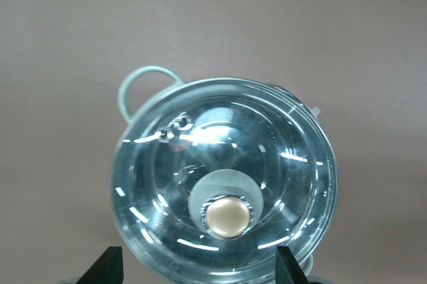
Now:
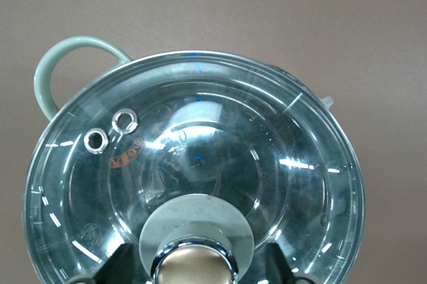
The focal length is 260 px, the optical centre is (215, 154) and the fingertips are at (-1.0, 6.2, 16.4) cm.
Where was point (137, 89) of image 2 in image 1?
[189, 100]
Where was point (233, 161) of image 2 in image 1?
[249, 151]
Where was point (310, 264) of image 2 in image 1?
[297, 232]
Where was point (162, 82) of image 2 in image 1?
[204, 96]
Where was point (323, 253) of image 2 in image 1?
[308, 224]
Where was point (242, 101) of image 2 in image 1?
[255, 109]
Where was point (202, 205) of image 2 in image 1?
[231, 175]
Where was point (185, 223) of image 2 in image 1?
[220, 187]
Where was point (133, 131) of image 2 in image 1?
[189, 128]
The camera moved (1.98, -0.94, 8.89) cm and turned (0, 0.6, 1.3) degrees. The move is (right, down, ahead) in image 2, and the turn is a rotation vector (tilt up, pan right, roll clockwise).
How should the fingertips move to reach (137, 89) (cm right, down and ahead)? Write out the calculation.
Same point in image 1: (189, 100)
Lens distortion: small
Corrected for the turn = (189, 100) rotated by (0, -0.6, -1.3) degrees = (185, 101)
Disparity in x = 185 - 137 = 48 px
Pixels from centre = 185 - 215 = -30 px
Depth = (focal length × move right - pixels from centre × move ahead) / disparity = (260 × 1.98 - (-30) × 8.89) / 48 = (514.8 - (-266.7)) / 48 = 781.5 / 48 = 16.3 cm
Right of the camera = (x - centre x) × depth / focal length = (137 - 215) × 16.3 / 260 = -4.9 cm
Down from the camera = (y - centre y) × depth / focal length = (89 - 154) × 16.3 / 260 = -4.1 cm
Offset = (right, down, depth) - fingertips = (-4.9, -4.1, 16.3) - (-1.0, 6.2, 16.4) = (-3.9, -10.3, -0.1) cm
Between the fingers? no
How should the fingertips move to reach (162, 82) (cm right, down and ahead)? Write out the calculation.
Same point in image 1: (204, 96)
Lens distortion: small
Corrected for the turn = (204, 96) rotated by (0, -0.6, -1.3) degrees = (200, 96)
Disparity in x = 200 - 162 = 38 px
Pixels from centre = 200 - 215 = -15 px
Depth = (focal length × move right - pixels from centre × move ahead) / disparity = (260 × 1.98 - (-15) × 8.89) / 38 = (514.8 - (-133.35)) / 38 = 648.15 / 38 = 17.1 cm
Right of the camera = (x - centre x) × depth / focal length = (162 - 215) × 17.1 / 260 = -3.5 cm
Down from the camera = (y - centre y) × depth / focal length = (82 - 154) × 17.1 / 260 = -4.7 cm
Offset = (right, down, depth) - fingertips = (-3.5, -4.7, 17.1) - (-1.0, 6.2, 16.4) = (-2.5, -10.9, 0.7) cm
Between the fingers? no
